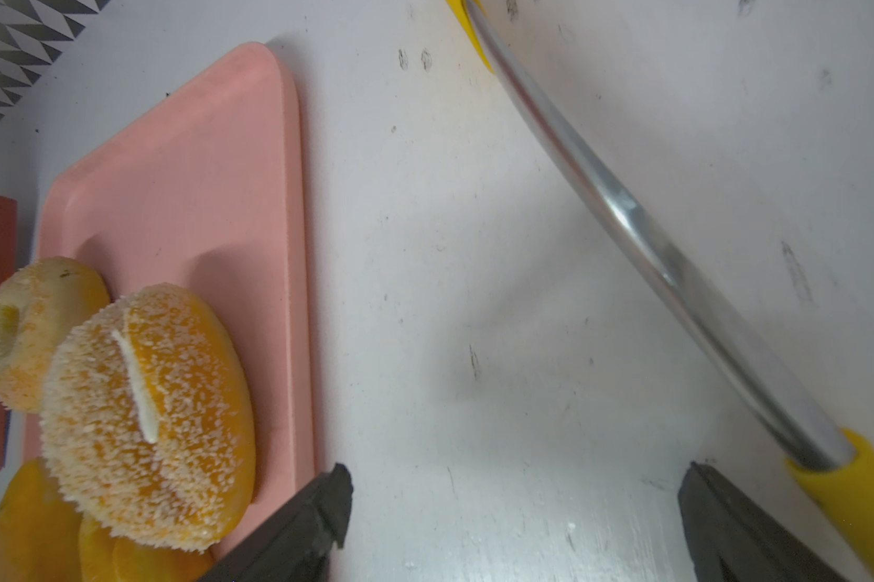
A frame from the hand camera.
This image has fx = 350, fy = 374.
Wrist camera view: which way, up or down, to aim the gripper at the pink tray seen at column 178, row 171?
Up
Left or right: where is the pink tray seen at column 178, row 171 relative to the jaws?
Left
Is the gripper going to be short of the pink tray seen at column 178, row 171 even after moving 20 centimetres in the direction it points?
No
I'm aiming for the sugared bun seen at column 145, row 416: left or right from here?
Left
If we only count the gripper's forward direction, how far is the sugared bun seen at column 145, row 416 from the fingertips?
2.9 centimetres
